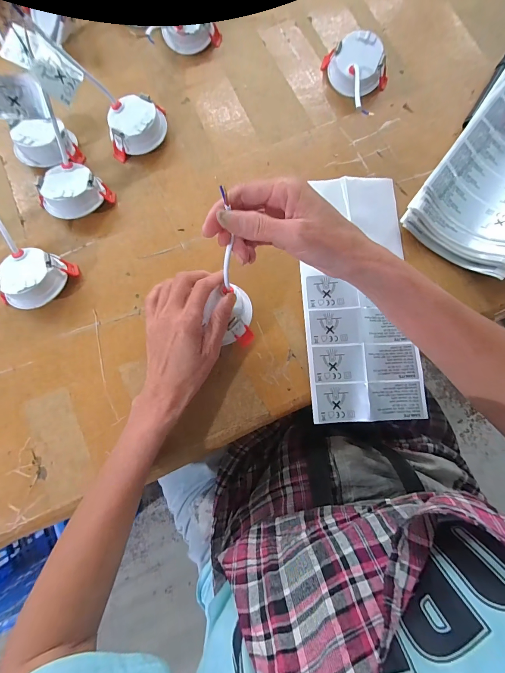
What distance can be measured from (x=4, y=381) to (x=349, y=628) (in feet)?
1.280

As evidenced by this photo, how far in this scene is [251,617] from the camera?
20.4 cm

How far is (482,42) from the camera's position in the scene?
1.439 ft

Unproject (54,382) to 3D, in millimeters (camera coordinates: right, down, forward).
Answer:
(-222, 52, 346)

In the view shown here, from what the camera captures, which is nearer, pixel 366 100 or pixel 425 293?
pixel 425 293

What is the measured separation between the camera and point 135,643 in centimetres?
94.3

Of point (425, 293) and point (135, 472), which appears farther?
point (135, 472)

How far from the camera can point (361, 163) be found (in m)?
0.401

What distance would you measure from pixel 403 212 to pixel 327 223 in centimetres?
21.2

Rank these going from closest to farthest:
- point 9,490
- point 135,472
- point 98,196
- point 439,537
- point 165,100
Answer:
point 439,537
point 135,472
point 9,490
point 98,196
point 165,100

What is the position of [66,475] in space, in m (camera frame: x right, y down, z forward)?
(-0.196, 0.146, 0.326)

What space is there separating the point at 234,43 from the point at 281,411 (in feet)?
1.669

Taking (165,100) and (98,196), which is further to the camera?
(165,100)

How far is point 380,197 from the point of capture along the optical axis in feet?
1.288

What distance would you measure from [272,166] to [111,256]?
0.760 ft

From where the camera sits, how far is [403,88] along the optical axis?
426mm

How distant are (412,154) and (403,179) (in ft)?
0.138

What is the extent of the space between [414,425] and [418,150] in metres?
0.368

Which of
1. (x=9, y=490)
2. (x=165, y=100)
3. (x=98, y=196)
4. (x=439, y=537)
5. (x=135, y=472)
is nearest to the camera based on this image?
(x=439, y=537)

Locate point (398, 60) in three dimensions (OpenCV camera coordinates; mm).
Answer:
(204, -384, 431)

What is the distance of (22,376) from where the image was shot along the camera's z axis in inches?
13.65

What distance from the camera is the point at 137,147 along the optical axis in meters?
0.388

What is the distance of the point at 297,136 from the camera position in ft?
1.333
